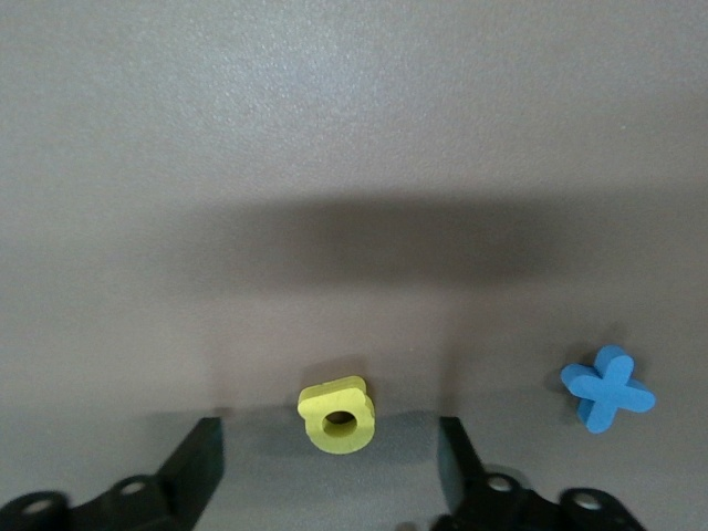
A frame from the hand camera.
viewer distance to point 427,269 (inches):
6
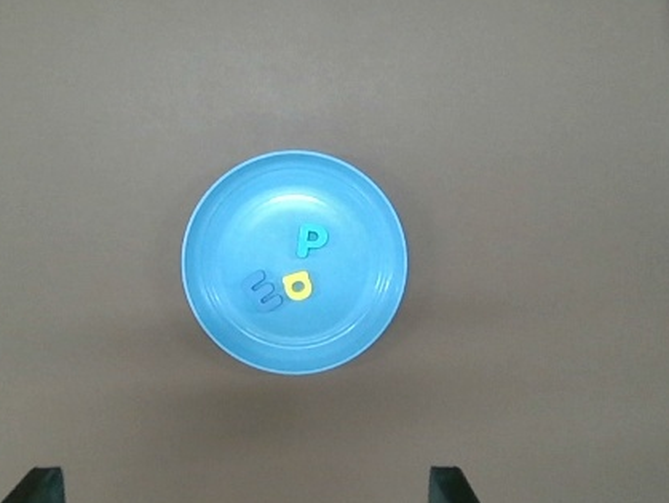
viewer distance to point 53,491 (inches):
6
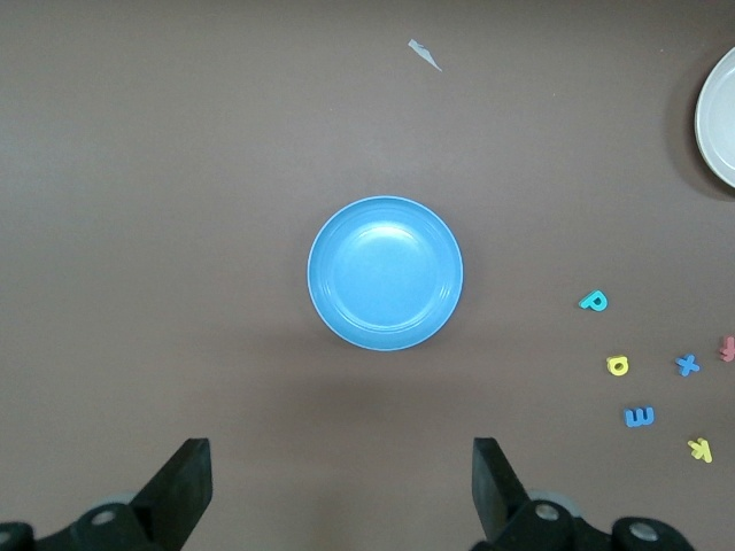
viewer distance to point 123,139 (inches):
23
